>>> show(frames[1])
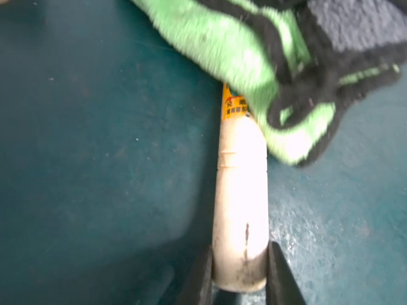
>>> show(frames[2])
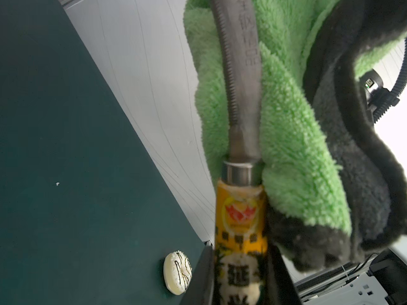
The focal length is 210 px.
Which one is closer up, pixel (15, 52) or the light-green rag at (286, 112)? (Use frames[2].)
light-green rag at (286, 112)

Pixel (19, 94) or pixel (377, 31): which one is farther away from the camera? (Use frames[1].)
pixel (19, 94)

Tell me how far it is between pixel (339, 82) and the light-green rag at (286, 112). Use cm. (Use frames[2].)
2.3

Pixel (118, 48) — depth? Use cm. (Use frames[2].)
55.6

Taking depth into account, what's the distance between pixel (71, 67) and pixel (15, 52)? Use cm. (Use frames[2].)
10.8

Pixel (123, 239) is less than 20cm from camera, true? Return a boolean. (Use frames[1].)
true

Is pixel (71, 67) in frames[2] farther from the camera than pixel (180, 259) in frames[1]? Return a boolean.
true

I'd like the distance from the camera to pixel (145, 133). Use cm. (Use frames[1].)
10.5

